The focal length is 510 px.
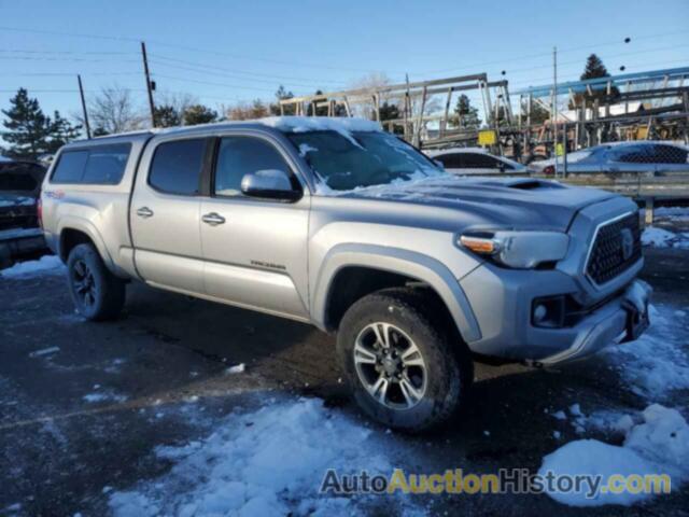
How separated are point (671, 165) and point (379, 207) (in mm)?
11772

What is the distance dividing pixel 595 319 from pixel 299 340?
2.63 m

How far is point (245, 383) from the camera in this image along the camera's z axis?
3760mm

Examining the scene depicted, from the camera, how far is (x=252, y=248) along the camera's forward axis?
3611 mm

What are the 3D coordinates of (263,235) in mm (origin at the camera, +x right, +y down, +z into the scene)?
(-564, -161, 3531)

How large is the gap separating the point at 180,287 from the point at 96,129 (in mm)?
52124

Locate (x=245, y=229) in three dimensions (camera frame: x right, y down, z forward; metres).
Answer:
(-0.70, -0.20, 3.63)

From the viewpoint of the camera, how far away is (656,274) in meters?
6.02

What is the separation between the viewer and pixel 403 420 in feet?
9.62

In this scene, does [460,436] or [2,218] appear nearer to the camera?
[460,436]

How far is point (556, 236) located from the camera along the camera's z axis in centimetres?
258

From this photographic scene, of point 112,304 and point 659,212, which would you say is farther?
point 659,212

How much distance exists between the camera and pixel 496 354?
262 centimetres

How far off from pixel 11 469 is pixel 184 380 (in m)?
1.25

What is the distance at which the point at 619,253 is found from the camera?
9.86 feet

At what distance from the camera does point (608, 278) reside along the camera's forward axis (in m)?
2.85

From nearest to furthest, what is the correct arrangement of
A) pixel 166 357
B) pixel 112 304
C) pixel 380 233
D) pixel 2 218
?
pixel 380 233 < pixel 166 357 < pixel 112 304 < pixel 2 218

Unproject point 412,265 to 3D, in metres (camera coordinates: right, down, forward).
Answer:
(0.37, 0.04, 2.77)

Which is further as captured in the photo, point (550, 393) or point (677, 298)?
point (677, 298)

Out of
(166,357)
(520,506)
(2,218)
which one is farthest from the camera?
(2,218)

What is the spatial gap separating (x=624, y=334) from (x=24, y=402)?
3991 millimetres

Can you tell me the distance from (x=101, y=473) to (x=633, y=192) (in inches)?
356

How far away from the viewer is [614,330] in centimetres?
268
